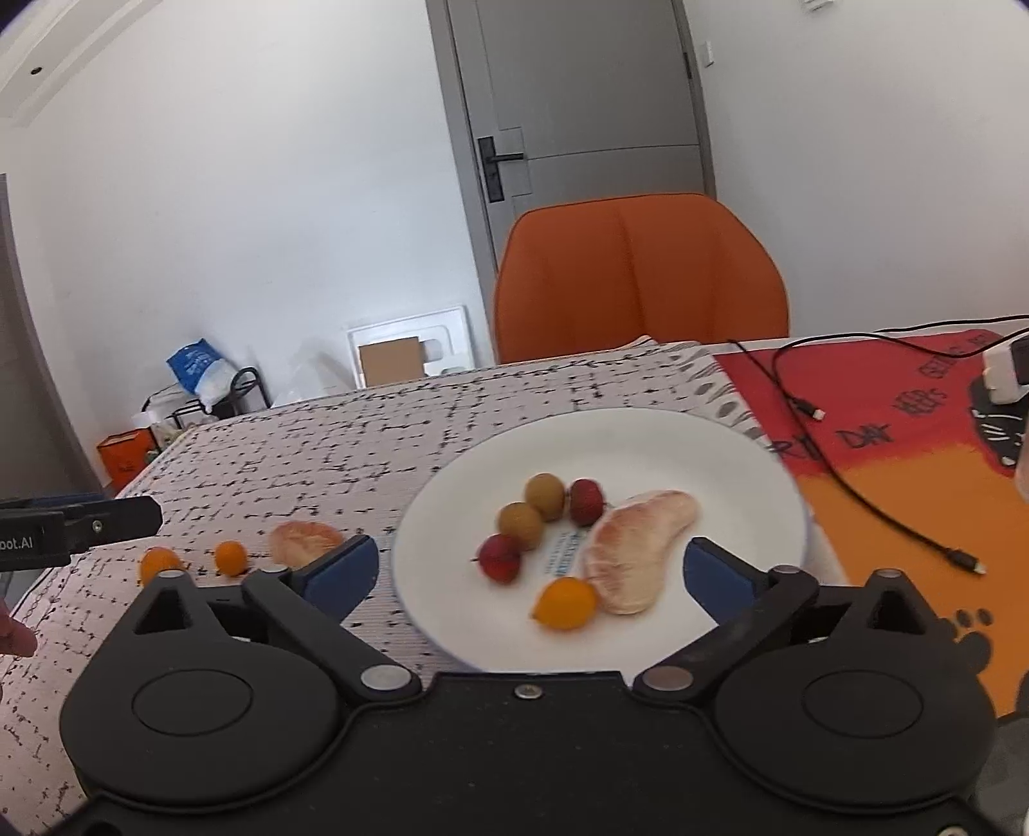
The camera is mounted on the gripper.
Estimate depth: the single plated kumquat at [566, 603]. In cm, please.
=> The camera is 20.0 cm from the single plated kumquat at [566, 603].
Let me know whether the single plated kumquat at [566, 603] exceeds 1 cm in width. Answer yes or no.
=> Yes
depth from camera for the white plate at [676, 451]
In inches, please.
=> The white plate at [676, 451] sits about 11.1 in away.
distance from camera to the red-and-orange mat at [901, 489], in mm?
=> Roughly 244 mm.
